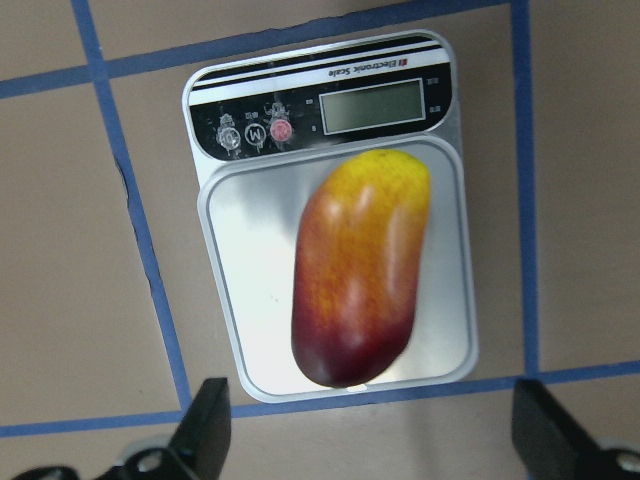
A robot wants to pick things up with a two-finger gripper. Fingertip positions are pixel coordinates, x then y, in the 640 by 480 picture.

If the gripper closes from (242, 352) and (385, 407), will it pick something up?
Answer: No

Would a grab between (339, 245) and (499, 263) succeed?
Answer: No

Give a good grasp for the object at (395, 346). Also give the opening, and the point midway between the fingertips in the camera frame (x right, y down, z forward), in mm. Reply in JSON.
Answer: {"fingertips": [[273, 255], [438, 272]], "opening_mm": 85, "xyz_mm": [14, 13, 239]}

